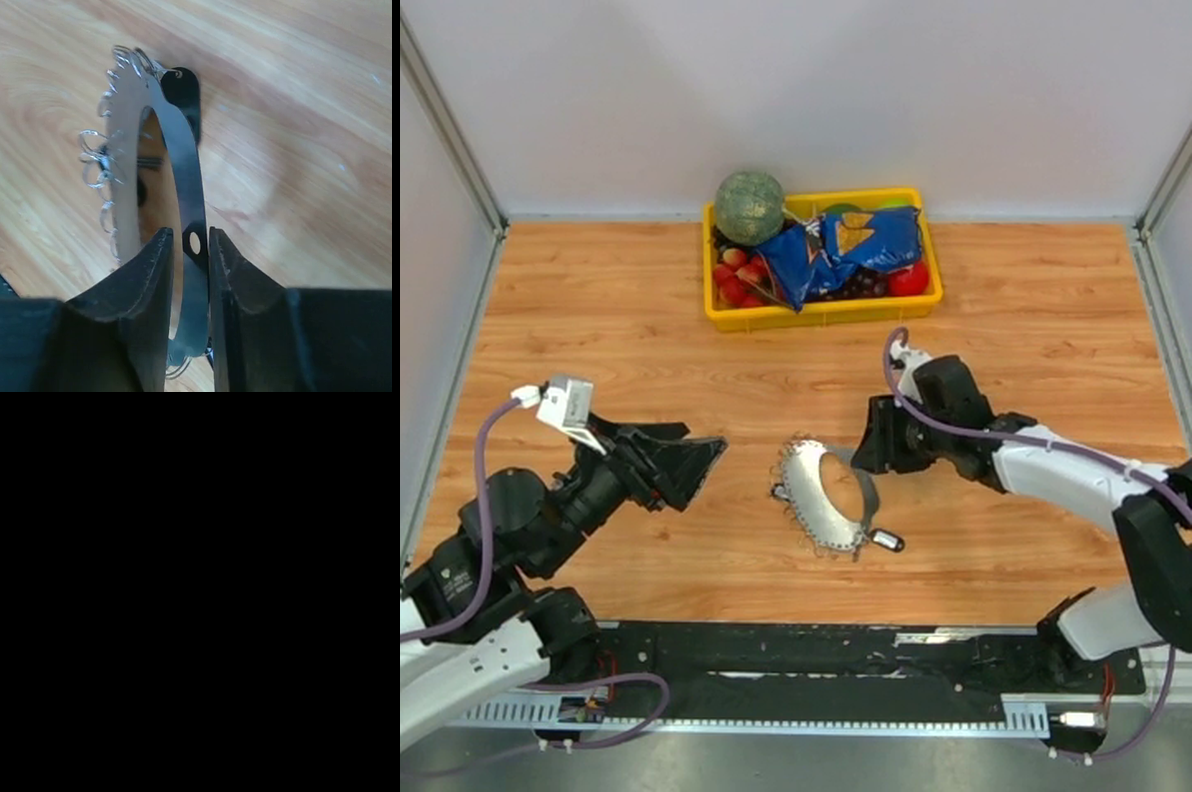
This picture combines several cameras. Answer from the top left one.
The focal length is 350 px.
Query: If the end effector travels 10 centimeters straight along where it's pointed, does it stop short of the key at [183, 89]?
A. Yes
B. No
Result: B.
